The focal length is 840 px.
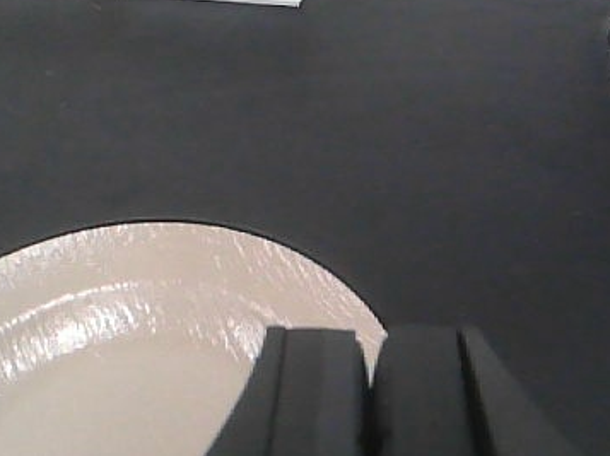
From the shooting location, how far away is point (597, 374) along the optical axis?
1.236 feet

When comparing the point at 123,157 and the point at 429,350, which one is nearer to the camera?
the point at 429,350

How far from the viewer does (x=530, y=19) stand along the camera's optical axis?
58.5cm

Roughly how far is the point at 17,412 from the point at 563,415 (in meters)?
0.22

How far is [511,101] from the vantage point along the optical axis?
1.701 ft

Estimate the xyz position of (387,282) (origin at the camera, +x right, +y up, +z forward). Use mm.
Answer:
(40, -27, 417)

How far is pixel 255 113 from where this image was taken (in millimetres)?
516

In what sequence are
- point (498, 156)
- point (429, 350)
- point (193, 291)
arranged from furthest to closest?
point (498, 156), point (193, 291), point (429, 350)

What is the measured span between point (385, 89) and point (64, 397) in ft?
0.91

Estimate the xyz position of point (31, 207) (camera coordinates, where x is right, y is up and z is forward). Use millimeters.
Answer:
(-143, 12, 463)

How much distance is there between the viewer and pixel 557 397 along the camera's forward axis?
37.0 cm

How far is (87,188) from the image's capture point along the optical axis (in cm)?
47.2

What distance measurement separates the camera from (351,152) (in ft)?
1.60

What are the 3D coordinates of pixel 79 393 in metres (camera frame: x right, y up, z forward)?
(-0.088, -0.065, 0.350)

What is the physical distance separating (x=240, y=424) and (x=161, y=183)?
385 mm

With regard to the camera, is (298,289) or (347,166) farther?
(347,166)

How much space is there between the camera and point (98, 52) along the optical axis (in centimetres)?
56.5

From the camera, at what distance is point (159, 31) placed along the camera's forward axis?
582 millimetres

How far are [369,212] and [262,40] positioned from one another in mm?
183

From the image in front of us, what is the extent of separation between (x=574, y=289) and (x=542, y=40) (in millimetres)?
224

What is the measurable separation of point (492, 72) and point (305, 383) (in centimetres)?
47.1

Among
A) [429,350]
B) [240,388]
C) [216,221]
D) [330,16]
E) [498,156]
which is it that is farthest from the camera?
[330,16]

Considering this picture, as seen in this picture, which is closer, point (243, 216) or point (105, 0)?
point (243, 216)
